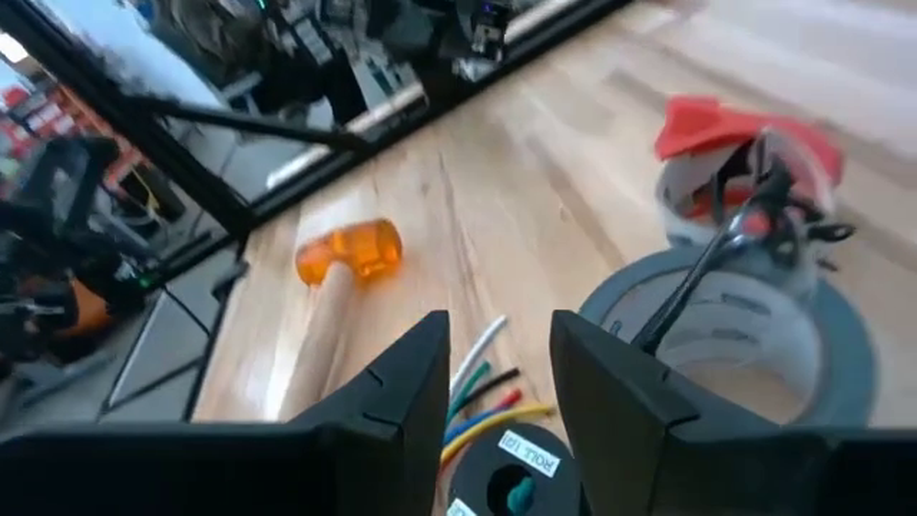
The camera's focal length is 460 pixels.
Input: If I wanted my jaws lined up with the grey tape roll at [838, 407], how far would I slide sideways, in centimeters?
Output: It's 10.8 cm to the right.
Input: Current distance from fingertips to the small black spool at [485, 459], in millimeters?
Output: 156 mm from the fingertips.
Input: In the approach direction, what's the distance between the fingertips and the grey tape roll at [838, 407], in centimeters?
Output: It's 2.1 cm.
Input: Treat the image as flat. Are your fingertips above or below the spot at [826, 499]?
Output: In the image, the fingertips are above the spot at [826, 499].
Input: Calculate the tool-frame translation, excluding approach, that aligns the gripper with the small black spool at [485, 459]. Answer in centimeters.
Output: Shift 0.4 cm to the right and 12.7 cm down.
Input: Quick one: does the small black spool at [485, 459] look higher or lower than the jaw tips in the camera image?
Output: The small black spool at [485, 459] is lower in the camera image.
